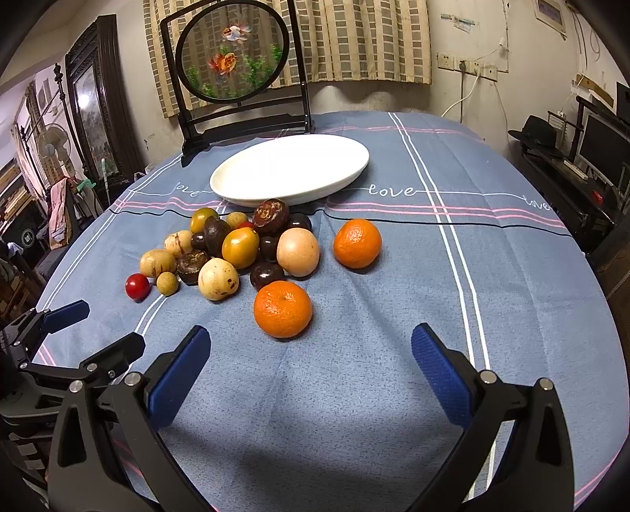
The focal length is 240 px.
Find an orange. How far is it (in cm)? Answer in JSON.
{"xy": [283, 308], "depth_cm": 17.0}
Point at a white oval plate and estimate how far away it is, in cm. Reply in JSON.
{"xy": [296, 169], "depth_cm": 39.0}
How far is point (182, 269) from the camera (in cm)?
23.2
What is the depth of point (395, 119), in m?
0.539
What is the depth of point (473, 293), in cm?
17.9
